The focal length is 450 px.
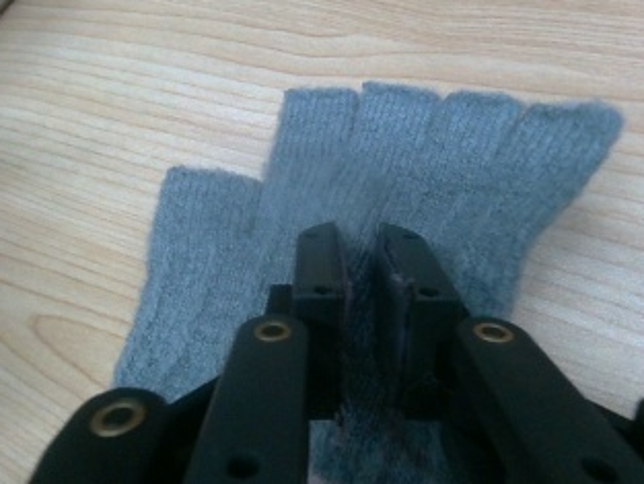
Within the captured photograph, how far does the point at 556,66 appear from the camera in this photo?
0.461ft

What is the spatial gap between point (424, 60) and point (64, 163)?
13.0 cm

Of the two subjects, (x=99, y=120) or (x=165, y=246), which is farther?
(x=99, y=120)

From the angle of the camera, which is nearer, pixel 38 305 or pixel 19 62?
pixel 38 305

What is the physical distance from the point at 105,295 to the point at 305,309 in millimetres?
84

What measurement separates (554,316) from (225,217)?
0.084 metres

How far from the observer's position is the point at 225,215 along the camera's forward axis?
11.0 cm

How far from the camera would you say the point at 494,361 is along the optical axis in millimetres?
62

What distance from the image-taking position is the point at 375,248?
96mm

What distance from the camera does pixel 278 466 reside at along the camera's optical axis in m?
0.046

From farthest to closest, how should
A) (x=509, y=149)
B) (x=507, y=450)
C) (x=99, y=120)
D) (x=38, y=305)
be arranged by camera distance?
1. (x=99, y=120)
2. (x=38, y=305)
3. (x=509, y=149)
4. (x=507, y=450)

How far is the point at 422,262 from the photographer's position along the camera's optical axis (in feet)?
0.269

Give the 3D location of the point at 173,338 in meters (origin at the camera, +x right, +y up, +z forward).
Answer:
(-0.033, -0.022, 0.100)

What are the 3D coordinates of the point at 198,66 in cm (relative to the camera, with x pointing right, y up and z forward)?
(-4.6, 6.5, 16.6)

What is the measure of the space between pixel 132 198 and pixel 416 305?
4.29 inches

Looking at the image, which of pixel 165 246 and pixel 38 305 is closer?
pixel 165 246

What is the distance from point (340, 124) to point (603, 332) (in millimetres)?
82

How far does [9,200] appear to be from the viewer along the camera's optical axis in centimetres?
15.3

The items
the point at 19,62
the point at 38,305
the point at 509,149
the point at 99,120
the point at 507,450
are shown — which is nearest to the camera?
the point at 507,450

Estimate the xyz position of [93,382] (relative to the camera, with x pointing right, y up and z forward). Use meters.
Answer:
(-0.063, -0.038, 0.120)

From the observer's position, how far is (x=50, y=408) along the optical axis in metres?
0.119

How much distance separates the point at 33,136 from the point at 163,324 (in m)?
0.111

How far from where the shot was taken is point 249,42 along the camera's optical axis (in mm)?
167
